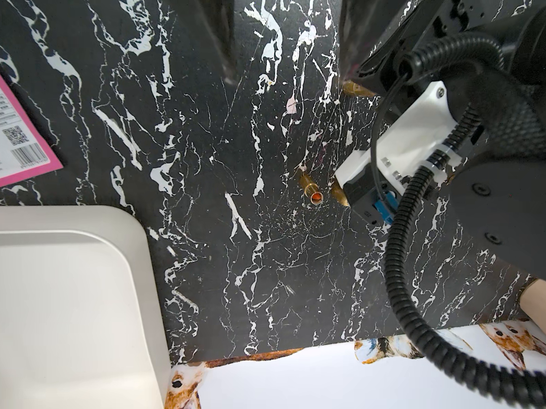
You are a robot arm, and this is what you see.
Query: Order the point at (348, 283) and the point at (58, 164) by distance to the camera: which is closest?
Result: That would be the point at (58, 164).
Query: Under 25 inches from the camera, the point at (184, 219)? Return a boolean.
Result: true
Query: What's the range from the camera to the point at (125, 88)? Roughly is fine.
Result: 10 inches.
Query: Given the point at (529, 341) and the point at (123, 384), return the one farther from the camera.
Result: The point at (529, 341) is the more distant one.
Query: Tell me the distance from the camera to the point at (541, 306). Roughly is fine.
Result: Approximately 19 inches.
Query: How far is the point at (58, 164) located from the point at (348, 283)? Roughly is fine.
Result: My estimate is 18 inches.
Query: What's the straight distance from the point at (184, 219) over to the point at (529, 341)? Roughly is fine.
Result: Best guess: 34 inches.
